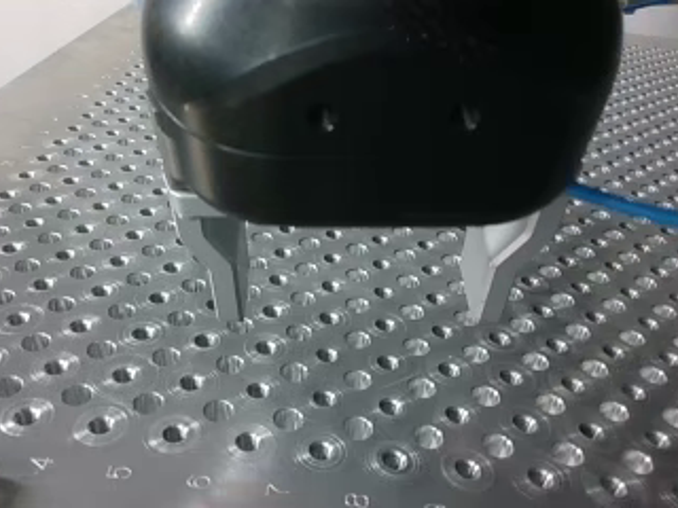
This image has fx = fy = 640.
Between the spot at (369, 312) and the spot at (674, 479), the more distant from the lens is the spot at (369, 312).
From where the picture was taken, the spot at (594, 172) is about 37 centimetres away.
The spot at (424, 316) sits 23 centimetres from the camera.
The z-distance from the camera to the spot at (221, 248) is 15 centimetres.
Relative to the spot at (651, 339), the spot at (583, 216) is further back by 8 centimetres.
